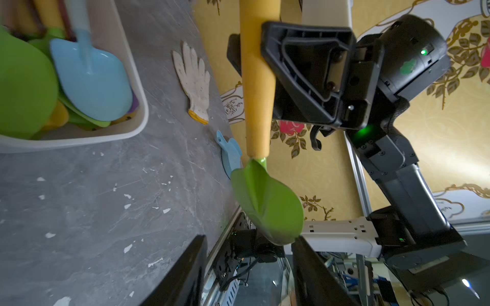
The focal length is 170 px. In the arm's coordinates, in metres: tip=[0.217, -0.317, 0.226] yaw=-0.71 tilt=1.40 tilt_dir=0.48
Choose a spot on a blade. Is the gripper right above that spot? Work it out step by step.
Blade: pixel (267, 203)
Going straight down, the gripper lands at: (45, 268)
Gap right in the picture ≈ 0.034 m
Gap up in the picture ≈ 0.034 m
Picture right, in the arm's axes = (cos(yaw), sin(yaw)) = (cos(-0.71), sin(-0.71)) = (0.758, -0.652)
Picture up, in the arm's axes = (-sin(yaw), cos(yaw)) = (0.652, 0.758)
Move = gap right · picture right + gap up · picture up = 0.034 · (0.758, -0.652) + 0.034 · (0.652, 0.758) = (0.048, 0.004) m
Target = tip + move = (0.217, -0.317) + (0.048, 0.004) = (0.265, -0.313) m
Distance to move = √(0.048² + 0.004²) = 0.048 m
Lined up (within 0.02 m)? 0.048 ≥ 0.02, so no
